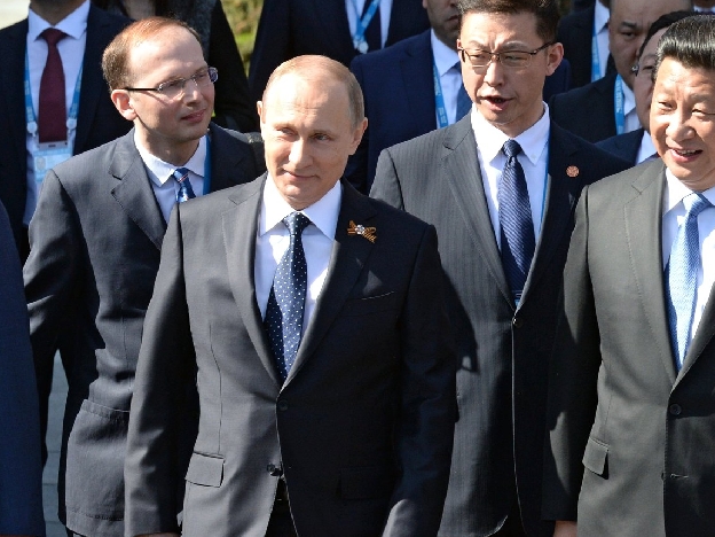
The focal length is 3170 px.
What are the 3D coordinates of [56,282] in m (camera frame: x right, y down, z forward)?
(-0.90, 0.04, 9.47)

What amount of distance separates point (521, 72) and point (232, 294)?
174cm

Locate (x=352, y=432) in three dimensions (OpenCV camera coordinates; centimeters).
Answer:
(-1, 42, 806)

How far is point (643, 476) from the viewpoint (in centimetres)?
821

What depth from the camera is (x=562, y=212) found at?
9.30 metres

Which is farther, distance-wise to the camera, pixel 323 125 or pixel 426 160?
pixel 426 160

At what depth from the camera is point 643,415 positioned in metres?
8.16

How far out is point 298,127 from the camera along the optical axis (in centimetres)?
802

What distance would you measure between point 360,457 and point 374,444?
61 millimetres

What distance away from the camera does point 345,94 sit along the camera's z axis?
26.7 feet

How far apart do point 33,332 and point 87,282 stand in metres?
0.23

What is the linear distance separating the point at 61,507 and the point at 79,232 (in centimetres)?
96

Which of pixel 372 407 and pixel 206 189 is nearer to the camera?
pixel 372 407

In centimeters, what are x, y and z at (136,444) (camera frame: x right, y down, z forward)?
(-58, 47, 838)

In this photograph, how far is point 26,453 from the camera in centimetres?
880

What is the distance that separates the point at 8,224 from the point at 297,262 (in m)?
1.06

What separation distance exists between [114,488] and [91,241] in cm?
74

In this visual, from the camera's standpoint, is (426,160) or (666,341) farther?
(426,160)

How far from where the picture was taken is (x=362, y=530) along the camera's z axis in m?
8.06

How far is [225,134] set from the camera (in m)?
10.0

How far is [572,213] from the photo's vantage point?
30.6ft
